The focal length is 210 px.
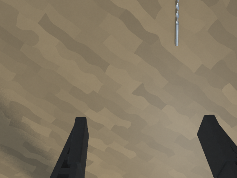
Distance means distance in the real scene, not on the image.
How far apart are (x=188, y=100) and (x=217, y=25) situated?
0.088 meters

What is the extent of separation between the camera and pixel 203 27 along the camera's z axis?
0.203 metres

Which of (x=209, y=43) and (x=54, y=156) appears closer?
(x=209, y=43)

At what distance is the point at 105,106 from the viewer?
0.817 feet

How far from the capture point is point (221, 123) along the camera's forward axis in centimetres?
26.2

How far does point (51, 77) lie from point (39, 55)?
0.027 meters

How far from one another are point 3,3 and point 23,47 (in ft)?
0.145

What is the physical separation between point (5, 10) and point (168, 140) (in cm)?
23.8

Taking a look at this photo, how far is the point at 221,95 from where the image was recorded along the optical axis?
9.49 inches

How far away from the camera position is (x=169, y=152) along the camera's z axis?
0.287 m

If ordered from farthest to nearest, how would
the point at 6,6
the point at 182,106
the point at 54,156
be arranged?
1. the point at 54,156
2. the point at 182,106
3. the point at 6,6

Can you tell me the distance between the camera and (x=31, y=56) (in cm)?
21.8

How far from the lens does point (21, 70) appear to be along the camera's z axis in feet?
0.741

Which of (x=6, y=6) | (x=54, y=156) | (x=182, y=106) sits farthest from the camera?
(x=54, y=156)

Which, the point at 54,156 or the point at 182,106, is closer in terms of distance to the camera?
the point at 182,106

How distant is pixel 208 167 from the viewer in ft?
0.992

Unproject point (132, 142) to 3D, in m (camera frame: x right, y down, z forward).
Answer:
(0.019, 0.071, 0.278)

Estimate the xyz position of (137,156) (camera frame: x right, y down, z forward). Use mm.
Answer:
(27, 95, 291)

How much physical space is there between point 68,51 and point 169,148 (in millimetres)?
183

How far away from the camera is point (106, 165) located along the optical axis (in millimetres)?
300

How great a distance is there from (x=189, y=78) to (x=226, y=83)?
4.4cm

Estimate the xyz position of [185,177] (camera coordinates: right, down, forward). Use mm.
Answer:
(102, 133, 313)
